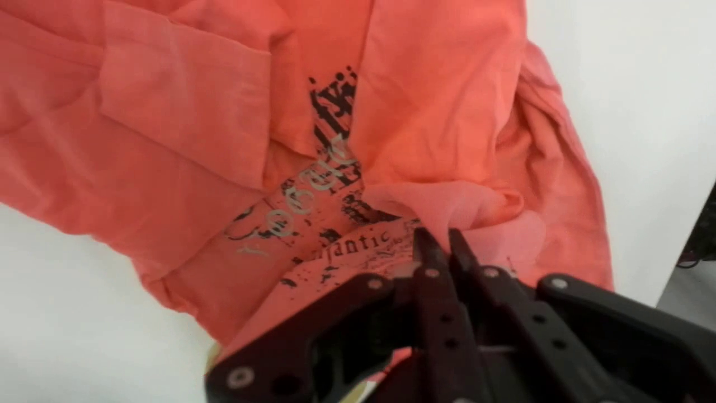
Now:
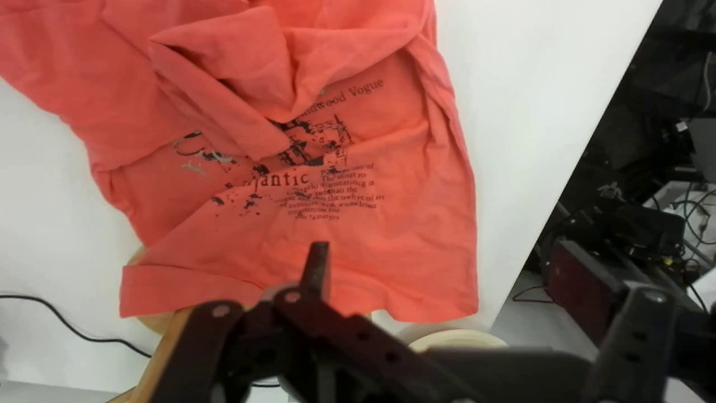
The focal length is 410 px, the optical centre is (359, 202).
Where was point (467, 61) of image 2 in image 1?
[574, 41]
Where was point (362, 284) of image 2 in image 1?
hidden
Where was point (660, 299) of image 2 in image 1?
on the gripper
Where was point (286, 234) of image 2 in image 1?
hidden
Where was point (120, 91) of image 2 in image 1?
[148, 191]
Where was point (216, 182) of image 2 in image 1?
[282, 261]
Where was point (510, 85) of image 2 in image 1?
[637, 58]
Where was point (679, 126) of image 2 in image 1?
out of view
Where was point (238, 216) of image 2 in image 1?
[316, 292]
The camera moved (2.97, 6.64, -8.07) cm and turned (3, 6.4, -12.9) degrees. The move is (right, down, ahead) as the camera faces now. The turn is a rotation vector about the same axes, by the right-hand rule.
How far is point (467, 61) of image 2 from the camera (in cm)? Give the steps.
In image 1: (574, 41)
Lens distortion: small
With the camera's turn undone = (574, 41) rotated by (-3, -6.4, 12.9) degrees = (542, 116)
Disparity in x = 542 − 467 = 75 px
Pixels from centre = 542 − 359 = 183 px
Depth = (focal length × move right − pixels from centre × move ahead) / disparity = (410 × 2.97 − 183 × (-8.07)) / 75 = (1217.7 − (-1476.81)) / 75 = 2694.51 / 75 = 35.9 cm
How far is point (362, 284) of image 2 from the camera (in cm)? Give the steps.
In image 1: hidden, so can't triangulate
Depth by eye ≈ 45.9 cm
